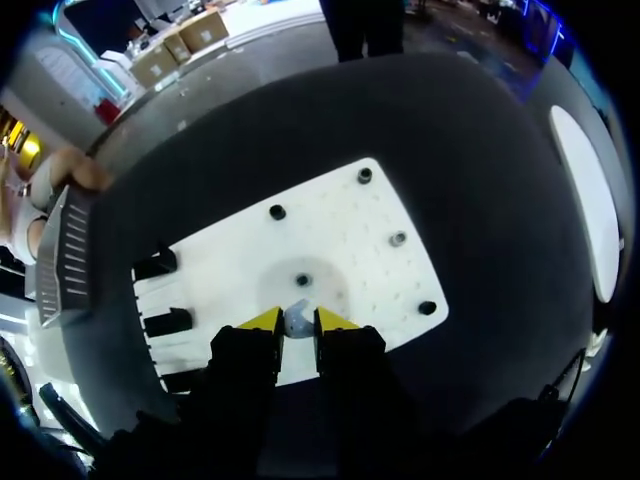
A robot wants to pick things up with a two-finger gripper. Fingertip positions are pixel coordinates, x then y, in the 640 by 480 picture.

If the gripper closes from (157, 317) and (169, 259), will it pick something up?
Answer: No

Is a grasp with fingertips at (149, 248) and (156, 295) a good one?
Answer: Yes

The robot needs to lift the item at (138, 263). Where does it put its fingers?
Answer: [[152, 249], [160, 290]]

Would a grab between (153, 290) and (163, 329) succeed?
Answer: No

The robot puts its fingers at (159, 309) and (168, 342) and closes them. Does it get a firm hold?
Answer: Yes

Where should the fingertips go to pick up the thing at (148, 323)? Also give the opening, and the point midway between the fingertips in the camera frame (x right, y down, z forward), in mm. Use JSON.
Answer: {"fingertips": [[166, 303], [178, 344]], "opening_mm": 42, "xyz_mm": [-130, 87, 160]}

